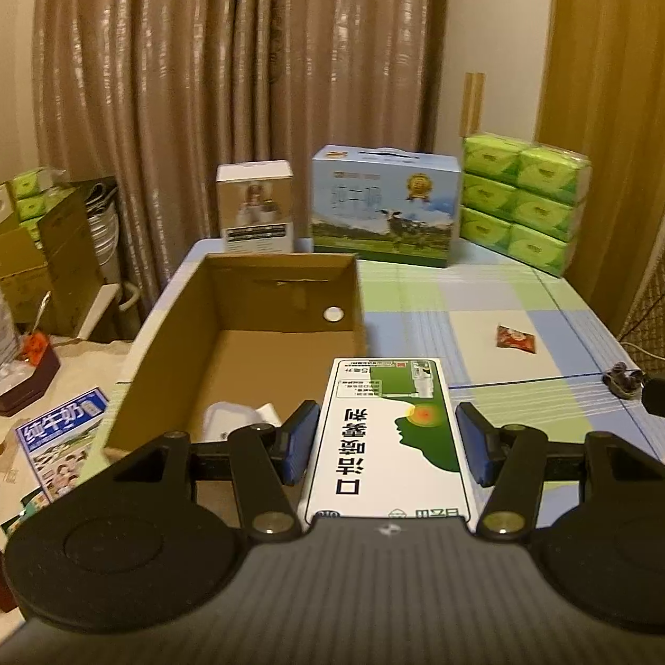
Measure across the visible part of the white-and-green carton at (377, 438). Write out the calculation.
True span ≈ 4.4 cm
Edge pixels: (314, 437), (460, 441)
Span in pixels = √((460 - 314)² + (441 - 437)²) = 146 px
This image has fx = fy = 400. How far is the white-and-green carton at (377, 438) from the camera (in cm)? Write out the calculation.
Depth = focal length · true span / span in pixels = 400 · 4.4 / 146 = 12.1 cm
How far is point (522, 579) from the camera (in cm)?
4.6
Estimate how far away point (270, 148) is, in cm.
146.5
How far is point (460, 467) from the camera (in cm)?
10.1
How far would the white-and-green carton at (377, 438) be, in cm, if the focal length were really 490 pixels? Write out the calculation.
Depth = focal length · true span / span in pixels = 490 · 4.4 / 146 = 14.8 cm
